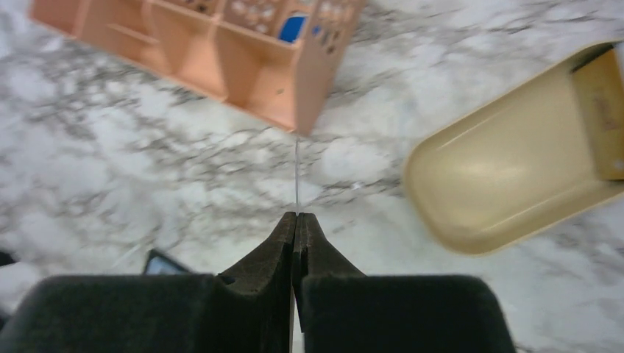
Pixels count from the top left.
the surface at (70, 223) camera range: 44.9 centimetres
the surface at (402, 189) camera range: 29.9 centimetres
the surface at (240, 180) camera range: 35.6 centimetres
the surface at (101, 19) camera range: 33.0 centimetres
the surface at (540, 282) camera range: 26.2 centimetres
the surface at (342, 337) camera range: 3.0 centimetres
